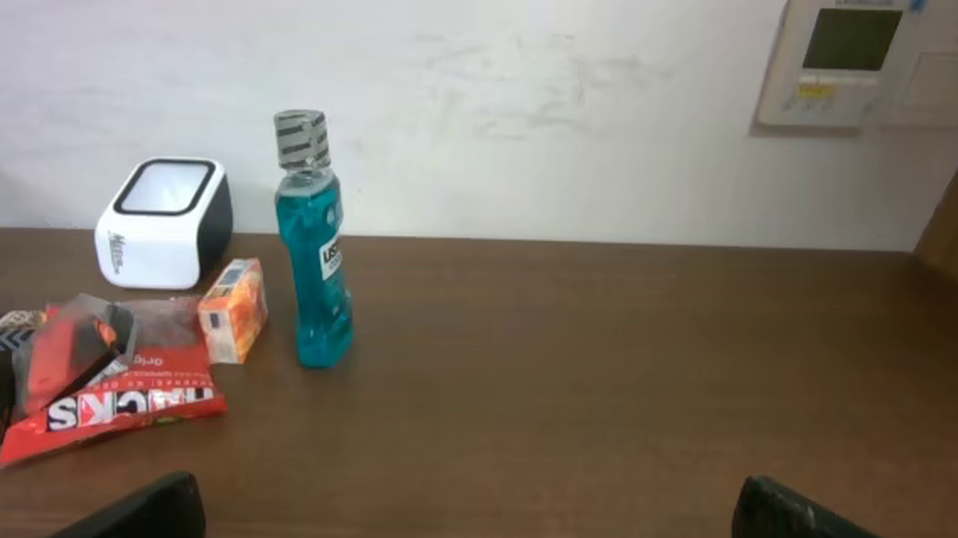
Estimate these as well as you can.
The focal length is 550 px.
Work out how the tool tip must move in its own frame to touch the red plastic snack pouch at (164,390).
18.8 cm to the left, then 11.9 cm down, then 21.1 cm forward
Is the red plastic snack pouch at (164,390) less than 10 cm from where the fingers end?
nope
